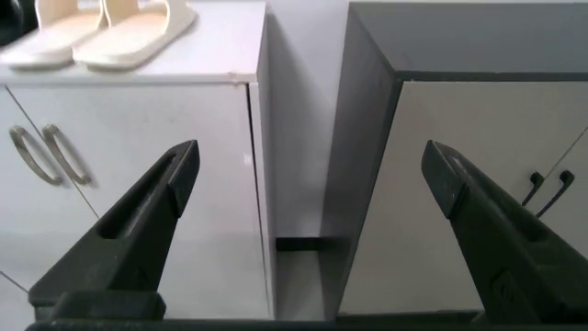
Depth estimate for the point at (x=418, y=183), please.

55.7 cm

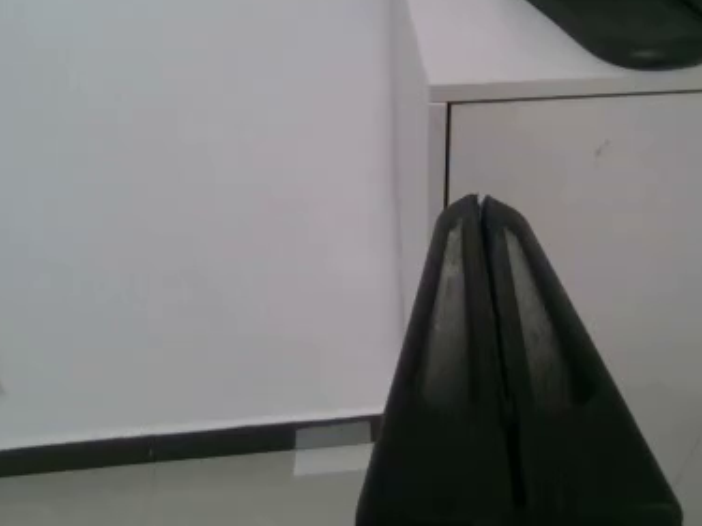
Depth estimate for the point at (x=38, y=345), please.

89.2 cm

